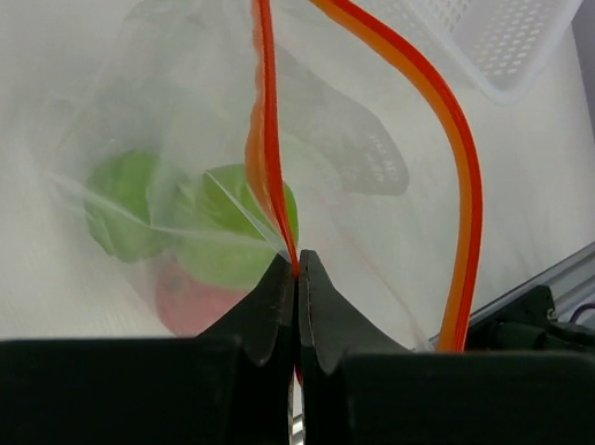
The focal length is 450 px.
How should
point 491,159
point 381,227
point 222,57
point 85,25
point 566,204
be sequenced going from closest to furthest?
1. point 85,25
2. point 222,57
3. point 381,227
4. point 491,159
5. point 566,204

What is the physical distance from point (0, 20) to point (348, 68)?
0.290m

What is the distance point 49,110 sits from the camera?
32.7 cm

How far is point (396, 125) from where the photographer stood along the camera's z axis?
461 millimetres

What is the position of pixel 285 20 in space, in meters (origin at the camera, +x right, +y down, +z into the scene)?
(-0.011, -0.186, 0.404)

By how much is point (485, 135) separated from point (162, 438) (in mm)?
550

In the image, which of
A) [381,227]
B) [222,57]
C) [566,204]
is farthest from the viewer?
[566,204]

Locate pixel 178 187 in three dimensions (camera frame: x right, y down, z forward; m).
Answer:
(-0.096, -0.028, 0.359)

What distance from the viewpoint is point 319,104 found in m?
0.424

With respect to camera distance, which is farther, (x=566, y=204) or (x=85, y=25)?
(x=566, y=204)

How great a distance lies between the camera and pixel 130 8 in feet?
1.138

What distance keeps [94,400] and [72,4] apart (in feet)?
1.249

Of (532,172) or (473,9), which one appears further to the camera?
(532,172)

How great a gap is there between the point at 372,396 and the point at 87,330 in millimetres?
362

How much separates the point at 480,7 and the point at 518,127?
0.491 feet

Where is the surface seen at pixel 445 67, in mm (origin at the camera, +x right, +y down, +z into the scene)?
(130, -138, 391)

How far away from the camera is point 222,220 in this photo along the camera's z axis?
1.184 feet

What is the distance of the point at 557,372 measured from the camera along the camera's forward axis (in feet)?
0.109

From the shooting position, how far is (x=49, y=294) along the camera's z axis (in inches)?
13.12

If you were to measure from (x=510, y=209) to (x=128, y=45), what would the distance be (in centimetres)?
45.4

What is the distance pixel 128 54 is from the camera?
1.141ft

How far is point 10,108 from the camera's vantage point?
31.6cm

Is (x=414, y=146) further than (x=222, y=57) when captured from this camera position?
Yes
